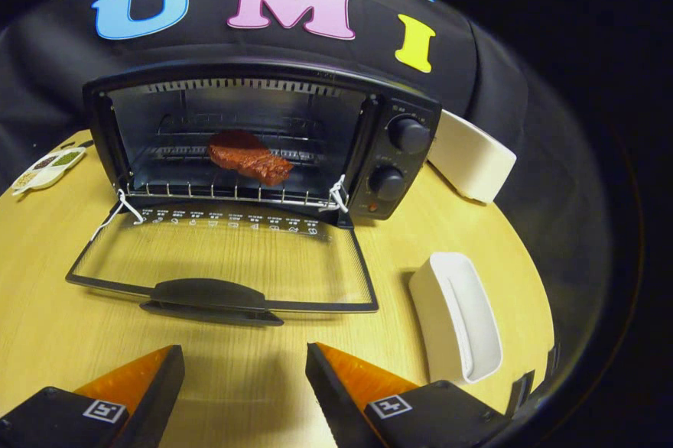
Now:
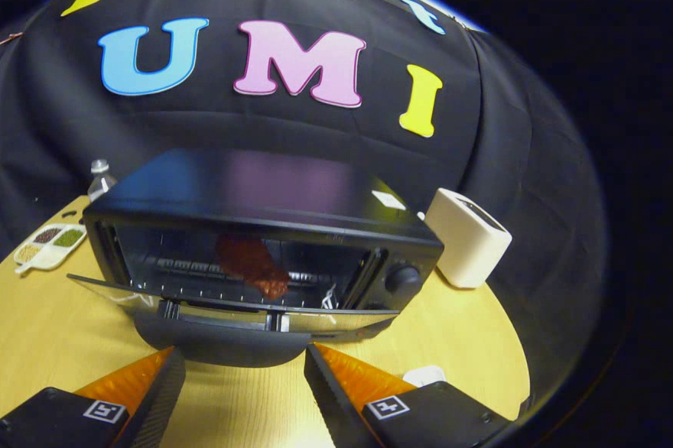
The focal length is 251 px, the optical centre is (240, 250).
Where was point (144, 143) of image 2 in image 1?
hidden
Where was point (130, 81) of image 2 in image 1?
[124, 28]
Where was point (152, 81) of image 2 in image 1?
[146, 26]
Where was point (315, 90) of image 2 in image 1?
[308, 25]
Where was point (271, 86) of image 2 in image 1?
[264, 21]
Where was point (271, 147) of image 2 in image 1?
hidden
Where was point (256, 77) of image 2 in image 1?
[249, 15]
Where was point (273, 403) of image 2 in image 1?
[283, 282]
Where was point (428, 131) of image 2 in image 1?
[426, 68]
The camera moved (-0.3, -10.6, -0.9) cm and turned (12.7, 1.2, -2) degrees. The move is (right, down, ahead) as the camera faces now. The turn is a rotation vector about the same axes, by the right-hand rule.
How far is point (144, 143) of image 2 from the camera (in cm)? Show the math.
Same point in image 1: hidden, so can't triangulate
Depth ≈ 61.6 cm
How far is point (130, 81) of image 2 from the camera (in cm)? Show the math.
Same point in image 1: (124, 28)
Lens distortion: too large to triangulate
Depth ≈ 48.1 cm
